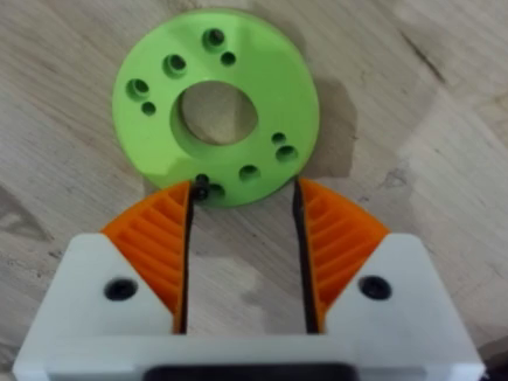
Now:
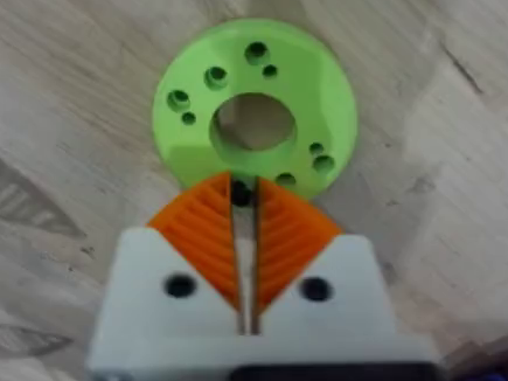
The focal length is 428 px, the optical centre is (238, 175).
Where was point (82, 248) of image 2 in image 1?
[50, 252]
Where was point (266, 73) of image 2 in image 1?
[225, 60]
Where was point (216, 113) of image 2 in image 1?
[177, 104]
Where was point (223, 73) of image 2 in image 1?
[182, 61]
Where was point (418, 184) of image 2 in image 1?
[389, 178]
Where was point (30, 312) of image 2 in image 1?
out of view
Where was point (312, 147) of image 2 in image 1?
[275, 137]
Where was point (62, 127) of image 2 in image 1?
[26, 124]
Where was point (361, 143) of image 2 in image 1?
[328, 135]
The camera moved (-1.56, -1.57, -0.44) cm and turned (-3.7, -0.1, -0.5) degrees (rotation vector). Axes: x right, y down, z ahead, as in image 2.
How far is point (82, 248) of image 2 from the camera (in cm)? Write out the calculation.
In image 1: (50, 252)
Lens distortion: small
Without the rotation = (50, 252) rotated by (3.7, 0.1, 0.5) degrees = (52, 222)
Shift in x = 52 - 82 = -30 px
Pixels from centre = 52 - 238 = -186 px
Depth = (focal length * move right - pixels from centre * move ahead) / shift = (428 * (-1.56) - (-186) * (-0.44)) / (-30) = (-667.68 - 81.84) / (-30) = -749.52 / (-30) = 25.0 cm
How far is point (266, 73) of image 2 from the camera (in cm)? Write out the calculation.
In image 1: (225, 60)
Lens distortion: small
Without the rotation = (225, 60) rotated by (3.7, 0.1, 0.5) degrees = (227, 30)
Shift in y = 30 - 73 = -43 px
Pixels from centre = 30 - 175 = -145 px
Depth = (focal length * move down - pixels from centre * move ahead) / shift = (428 * (-1.57) - (-145) * (-0.44)) / (-43) = (-671.96 - 63.8) / (-43) = -735.76 / (-43) = 17.1 cm
